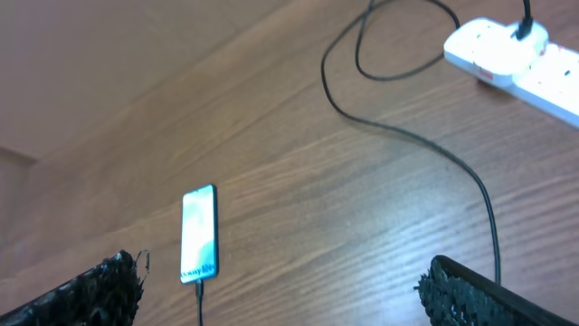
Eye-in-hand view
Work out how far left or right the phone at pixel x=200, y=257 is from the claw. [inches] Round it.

Left: 6 inches.

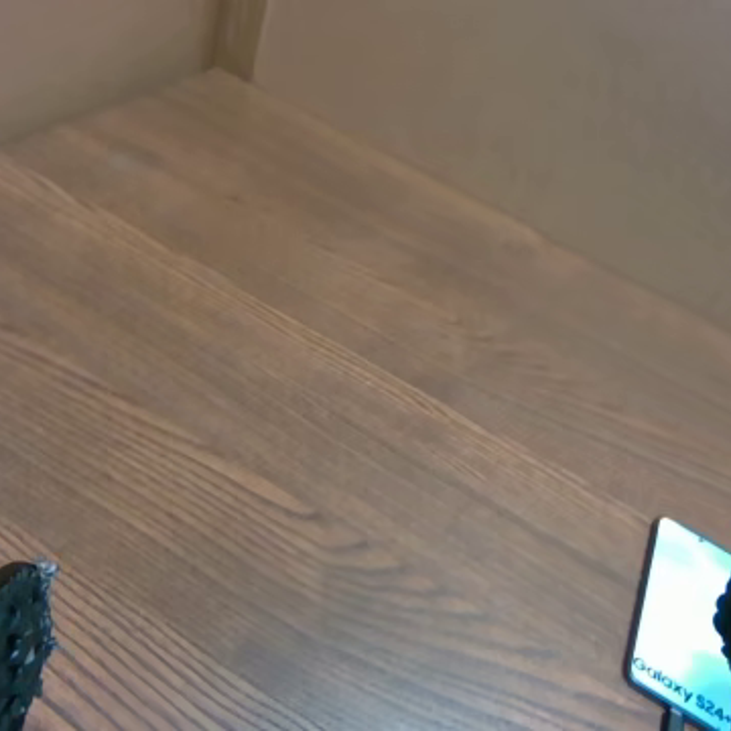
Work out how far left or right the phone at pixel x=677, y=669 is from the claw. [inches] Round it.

Right: 8 inches.

